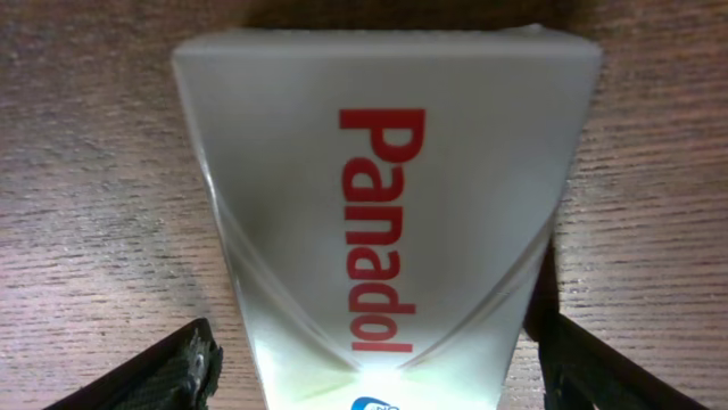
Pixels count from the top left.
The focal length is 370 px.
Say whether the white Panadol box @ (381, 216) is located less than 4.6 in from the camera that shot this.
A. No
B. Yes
B
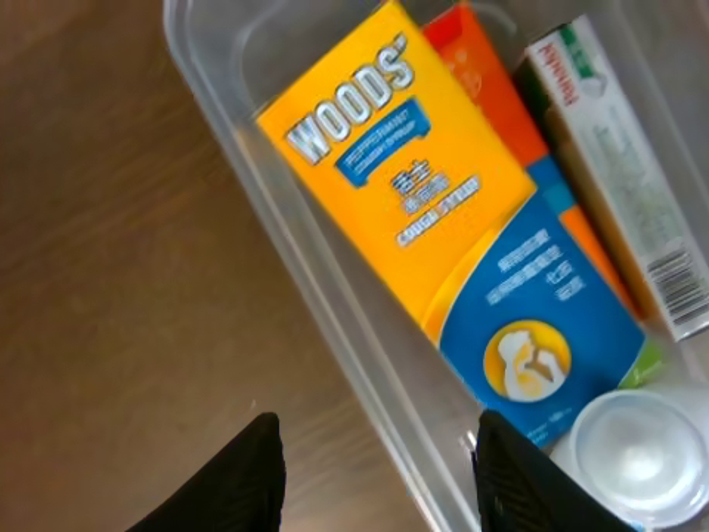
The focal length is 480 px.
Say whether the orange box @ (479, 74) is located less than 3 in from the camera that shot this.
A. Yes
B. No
B
